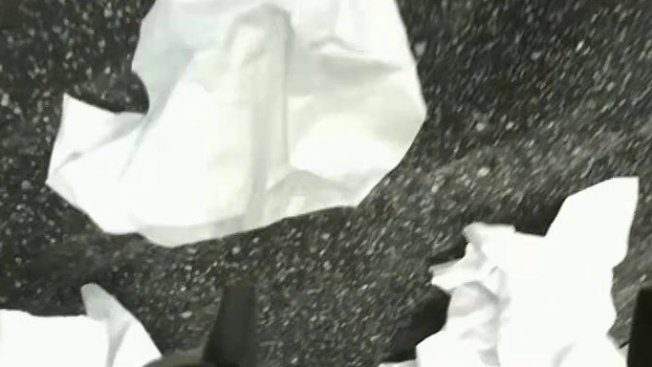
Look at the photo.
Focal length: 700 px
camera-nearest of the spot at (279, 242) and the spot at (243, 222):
spot at (243, 222)
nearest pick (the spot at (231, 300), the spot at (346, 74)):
spot at (231, 300)
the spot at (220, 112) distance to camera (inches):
9.3
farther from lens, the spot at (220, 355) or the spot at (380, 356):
spot at (380, 356)
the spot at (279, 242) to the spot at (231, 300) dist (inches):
7.6
